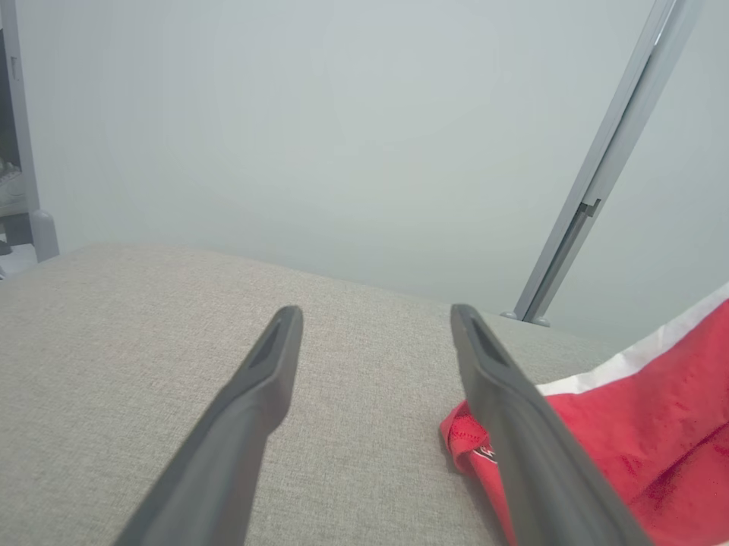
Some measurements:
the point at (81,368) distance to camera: 252 mm
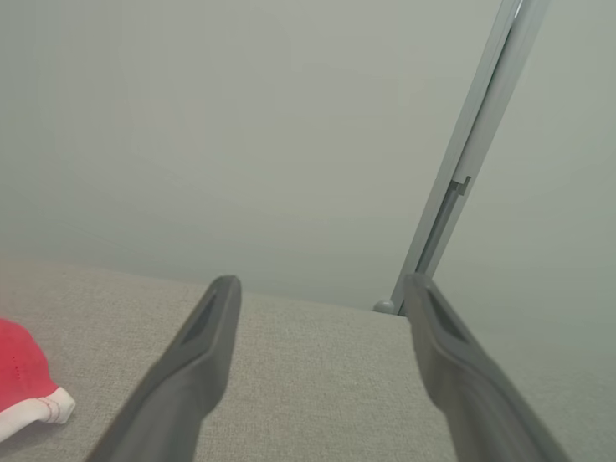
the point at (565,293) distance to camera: 809 mm
